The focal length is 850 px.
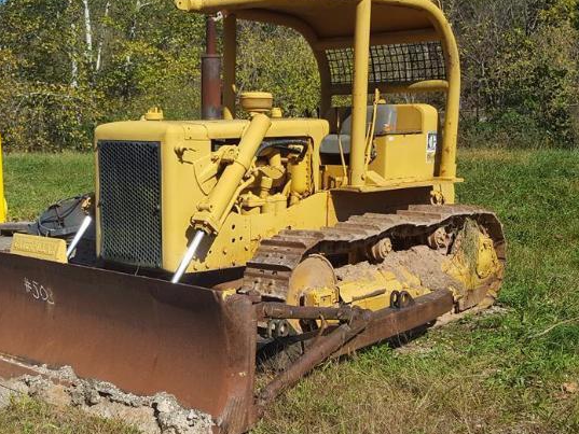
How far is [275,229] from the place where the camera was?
5.81 metres

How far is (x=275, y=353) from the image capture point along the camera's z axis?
5.42m

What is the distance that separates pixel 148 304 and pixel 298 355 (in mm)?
1056

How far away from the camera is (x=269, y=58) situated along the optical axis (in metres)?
20.8

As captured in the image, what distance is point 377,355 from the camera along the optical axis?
567cm

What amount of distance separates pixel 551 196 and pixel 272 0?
6308 mm

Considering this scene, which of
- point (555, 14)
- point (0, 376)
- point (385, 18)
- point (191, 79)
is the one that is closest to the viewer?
point (0, 376)

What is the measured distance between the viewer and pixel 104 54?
24780 millimetres

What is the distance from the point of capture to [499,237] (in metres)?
7.75

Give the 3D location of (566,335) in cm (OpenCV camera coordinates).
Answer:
(194, 83, 617)

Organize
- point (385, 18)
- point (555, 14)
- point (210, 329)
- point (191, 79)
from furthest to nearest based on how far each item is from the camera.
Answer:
1. point (191, 79)
2. point (555, 14)
3. point (385, 18)
4. point (210, 329)

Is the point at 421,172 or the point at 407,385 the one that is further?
the point at 421,172

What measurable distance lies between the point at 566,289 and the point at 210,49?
3.97 m

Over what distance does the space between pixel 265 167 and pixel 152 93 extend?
737 inches

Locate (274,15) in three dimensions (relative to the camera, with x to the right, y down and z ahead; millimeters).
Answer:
(-125, -1643, 6888)

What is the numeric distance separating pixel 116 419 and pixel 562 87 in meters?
15.0

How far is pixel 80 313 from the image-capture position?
5.17m

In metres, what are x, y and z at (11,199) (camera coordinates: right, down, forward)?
(-4.90, -0.30, 14.59)

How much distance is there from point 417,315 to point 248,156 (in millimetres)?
1601

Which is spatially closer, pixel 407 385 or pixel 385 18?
pixel 407 385

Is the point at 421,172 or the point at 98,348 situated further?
the point at 421,172

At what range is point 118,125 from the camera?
565 centimetres

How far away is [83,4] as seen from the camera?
23.6 m
